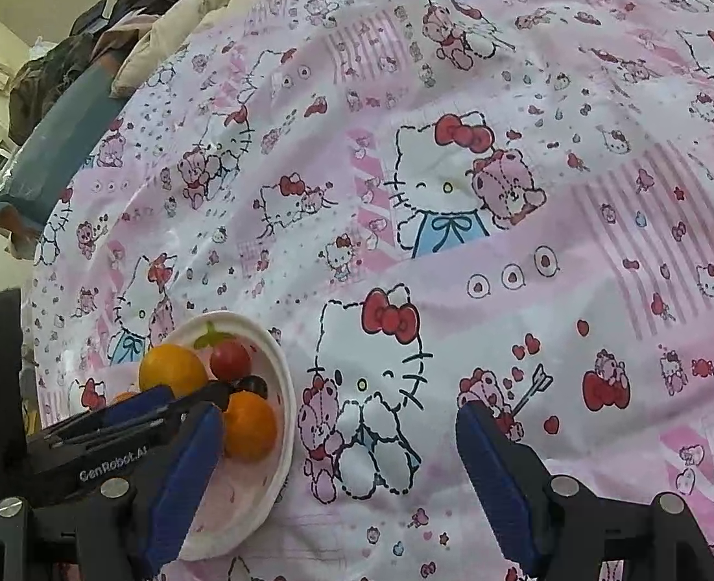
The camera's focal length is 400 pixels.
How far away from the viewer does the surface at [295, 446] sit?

24.9 cm

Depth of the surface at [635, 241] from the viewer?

18.8 cm

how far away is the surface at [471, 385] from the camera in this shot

20.6 cm

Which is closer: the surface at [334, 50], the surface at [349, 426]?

the surface at [349, 426]

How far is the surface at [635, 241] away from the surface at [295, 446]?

24.7 cm

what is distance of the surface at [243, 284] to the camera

34.4 cm

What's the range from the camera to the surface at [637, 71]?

23.4 cm

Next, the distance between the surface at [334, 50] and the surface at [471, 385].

38.1 cm

